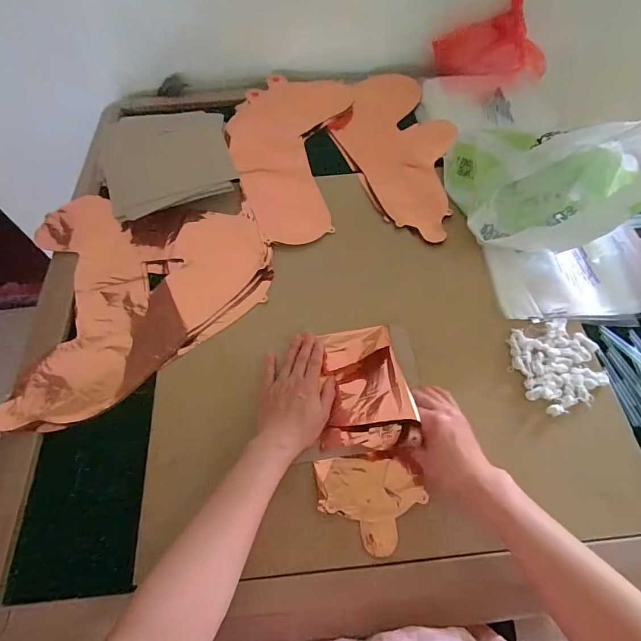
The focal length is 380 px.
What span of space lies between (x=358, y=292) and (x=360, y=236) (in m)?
0.101

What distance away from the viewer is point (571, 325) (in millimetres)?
529

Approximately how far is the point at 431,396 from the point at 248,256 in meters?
0.339

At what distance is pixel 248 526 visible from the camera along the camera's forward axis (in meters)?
0.366

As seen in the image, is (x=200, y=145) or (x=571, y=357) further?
(x=200, y=145)

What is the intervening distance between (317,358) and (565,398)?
319 millimetres

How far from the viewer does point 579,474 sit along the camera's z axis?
0.454m

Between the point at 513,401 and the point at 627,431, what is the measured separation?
12.9 centimetres

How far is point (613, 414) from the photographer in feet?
1.549

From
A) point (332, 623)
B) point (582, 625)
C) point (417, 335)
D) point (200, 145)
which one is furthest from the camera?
point (200, 145)

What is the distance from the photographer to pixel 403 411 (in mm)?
412

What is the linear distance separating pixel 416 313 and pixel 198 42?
732mm

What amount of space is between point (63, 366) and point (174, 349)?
14.7 centimetres

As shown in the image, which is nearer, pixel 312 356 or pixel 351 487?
pixel 351 487

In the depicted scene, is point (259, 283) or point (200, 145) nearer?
point (259, 283)

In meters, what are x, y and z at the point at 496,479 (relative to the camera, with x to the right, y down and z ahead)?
(0.182, 0.164, 0.388)

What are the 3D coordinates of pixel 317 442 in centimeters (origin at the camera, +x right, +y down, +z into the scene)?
(-0.3, 15.0, 46.1)

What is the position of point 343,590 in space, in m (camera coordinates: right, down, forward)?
(0.026, 0.301, 0.420)

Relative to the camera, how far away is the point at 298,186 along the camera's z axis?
661mm

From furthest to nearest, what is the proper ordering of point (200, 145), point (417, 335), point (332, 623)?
point (200, 145) > point (417, 335) > point (332, 623)

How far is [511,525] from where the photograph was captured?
37.0 centimetres

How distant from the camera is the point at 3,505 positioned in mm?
433

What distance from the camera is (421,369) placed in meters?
0.559
